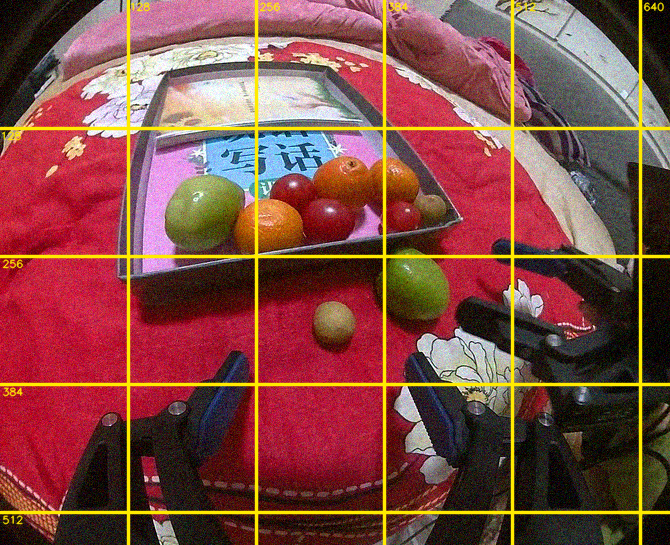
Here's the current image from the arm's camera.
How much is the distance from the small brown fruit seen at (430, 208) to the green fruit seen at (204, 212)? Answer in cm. 15.1
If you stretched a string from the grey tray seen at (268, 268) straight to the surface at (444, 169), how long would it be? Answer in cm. 24.1
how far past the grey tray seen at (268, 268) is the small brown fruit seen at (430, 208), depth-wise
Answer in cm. 3.9
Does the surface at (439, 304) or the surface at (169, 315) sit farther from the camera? surface at (439, 304)
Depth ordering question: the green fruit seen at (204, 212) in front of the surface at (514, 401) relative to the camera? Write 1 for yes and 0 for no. 1
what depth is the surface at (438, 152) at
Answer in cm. 26.7
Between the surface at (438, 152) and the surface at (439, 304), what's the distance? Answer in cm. 21.8
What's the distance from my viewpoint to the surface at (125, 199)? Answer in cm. 11.0
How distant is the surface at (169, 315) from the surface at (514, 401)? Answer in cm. 26.2
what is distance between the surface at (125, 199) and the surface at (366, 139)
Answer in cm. 23.1
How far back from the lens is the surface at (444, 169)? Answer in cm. 25.6
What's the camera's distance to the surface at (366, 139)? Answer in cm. 24.2
